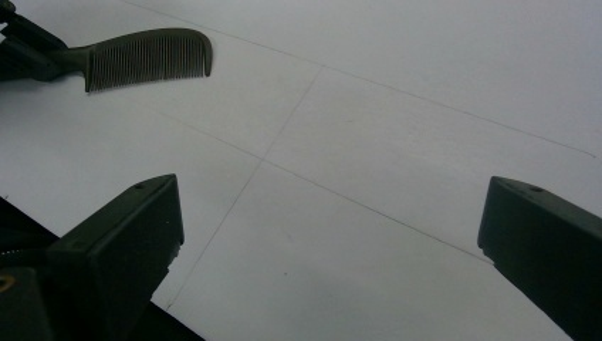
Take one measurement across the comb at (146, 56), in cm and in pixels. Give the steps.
Physical size ≈ 13.0 cm
Endpoints: (58, 69), (211, 48)
Size in pixels = sqrt((211 - 58)^2 + (69 - 48)^2) = 154 px
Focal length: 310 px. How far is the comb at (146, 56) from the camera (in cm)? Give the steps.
Distance = focal length * physical size / size in pixels = 310 * 13.0 / 154 = 26.2 cm
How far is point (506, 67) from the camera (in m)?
0.227
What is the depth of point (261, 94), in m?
0.238
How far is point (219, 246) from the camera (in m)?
0.190
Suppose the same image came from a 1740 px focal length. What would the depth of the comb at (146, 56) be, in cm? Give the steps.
Distance = focal length * physical size / size in pixels = 1740 * 13.0 / 154 = 146.9 cm
